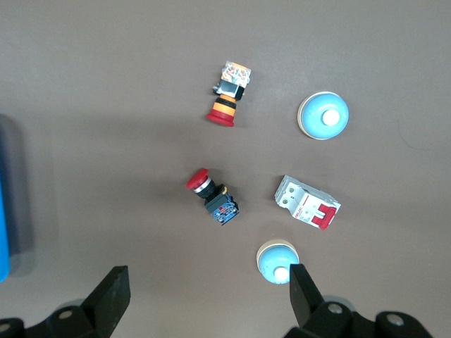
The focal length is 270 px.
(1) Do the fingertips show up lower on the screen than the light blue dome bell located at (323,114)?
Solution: Yes.
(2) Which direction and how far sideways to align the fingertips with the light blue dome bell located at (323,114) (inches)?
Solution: 5 in to the right.
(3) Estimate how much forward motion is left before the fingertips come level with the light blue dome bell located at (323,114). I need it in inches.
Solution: 7 in.
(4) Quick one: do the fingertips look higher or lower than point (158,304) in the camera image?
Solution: Higher.
